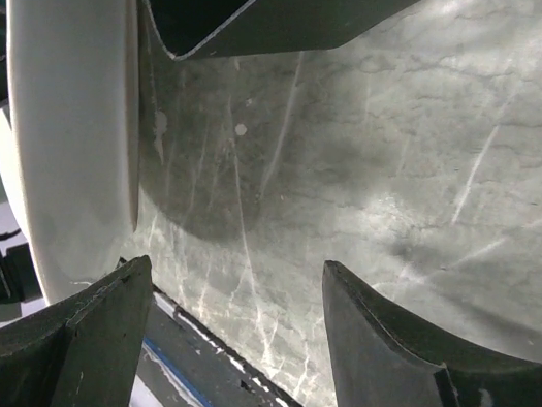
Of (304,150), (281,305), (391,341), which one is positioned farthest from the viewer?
(281,305)

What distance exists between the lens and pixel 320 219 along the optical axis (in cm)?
18.0

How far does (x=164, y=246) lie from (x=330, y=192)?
0.169 metres

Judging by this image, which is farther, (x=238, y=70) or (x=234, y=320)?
(x=234, y=320)

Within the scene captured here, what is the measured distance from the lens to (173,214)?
0.935 ft

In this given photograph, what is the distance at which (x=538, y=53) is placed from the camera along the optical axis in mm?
109

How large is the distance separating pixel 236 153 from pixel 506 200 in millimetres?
123

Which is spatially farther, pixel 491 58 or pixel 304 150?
pixel 304 150

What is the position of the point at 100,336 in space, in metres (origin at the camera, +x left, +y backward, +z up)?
(0.038, -0.097, -0.030)

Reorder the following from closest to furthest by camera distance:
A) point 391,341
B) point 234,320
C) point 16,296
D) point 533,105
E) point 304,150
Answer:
point 391,341 → point 533,105 → point 304,150 → point 234,320 → point 16,296

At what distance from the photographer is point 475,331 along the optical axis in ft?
0.457

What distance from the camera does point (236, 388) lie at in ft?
0.896

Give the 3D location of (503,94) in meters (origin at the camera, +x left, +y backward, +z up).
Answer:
(-0.059, -0.117, 0.028)

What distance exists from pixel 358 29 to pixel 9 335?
110 mm

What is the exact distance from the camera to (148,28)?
25.1cm

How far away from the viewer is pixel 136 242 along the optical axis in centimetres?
34.9

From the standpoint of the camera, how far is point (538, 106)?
112 mm

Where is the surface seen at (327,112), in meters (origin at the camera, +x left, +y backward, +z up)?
(-0.020, -0.164, 0.033)

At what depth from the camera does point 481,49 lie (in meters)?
0.119

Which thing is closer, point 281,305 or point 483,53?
point 483,53

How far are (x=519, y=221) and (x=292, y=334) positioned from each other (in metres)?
0.124

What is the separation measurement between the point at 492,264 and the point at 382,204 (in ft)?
0.131

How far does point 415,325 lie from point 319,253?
9.7 cm
